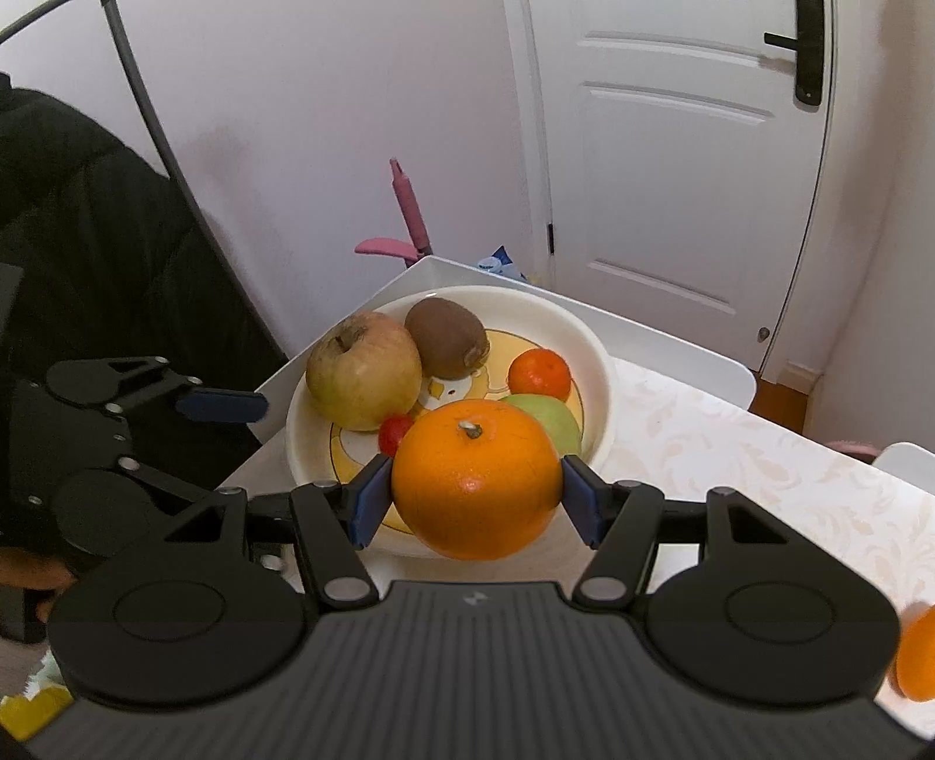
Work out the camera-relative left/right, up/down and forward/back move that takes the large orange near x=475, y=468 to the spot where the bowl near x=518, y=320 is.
Right by 3.2 centimetres, up by 5.8 centimetres, forward by 19.9 centimetres

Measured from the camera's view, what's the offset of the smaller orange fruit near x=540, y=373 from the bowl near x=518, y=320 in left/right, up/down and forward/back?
Right by 0.7 centimetres, down by 3.6 centimetres, back by 6.0 centimetres

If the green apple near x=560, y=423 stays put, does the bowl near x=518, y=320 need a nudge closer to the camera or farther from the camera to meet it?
Closer

